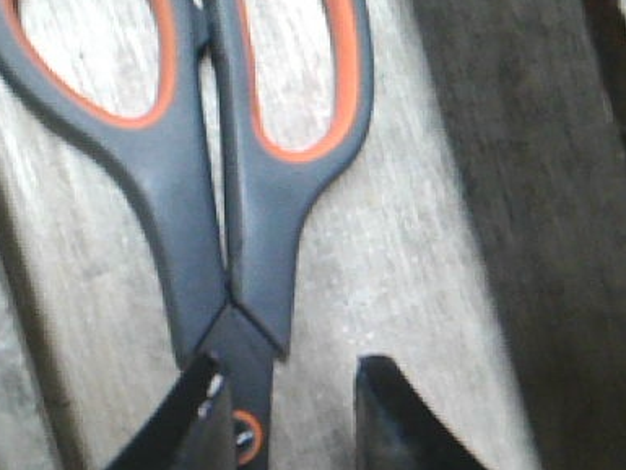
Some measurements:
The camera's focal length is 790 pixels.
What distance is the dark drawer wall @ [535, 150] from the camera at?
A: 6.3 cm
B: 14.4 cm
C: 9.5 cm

B

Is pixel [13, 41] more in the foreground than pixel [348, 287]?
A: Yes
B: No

A

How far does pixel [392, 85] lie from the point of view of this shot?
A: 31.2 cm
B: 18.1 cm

B

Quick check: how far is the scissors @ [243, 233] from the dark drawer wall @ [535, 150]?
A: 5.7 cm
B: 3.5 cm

A

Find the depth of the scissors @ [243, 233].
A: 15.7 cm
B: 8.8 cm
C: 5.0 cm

A

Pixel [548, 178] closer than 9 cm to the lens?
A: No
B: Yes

A

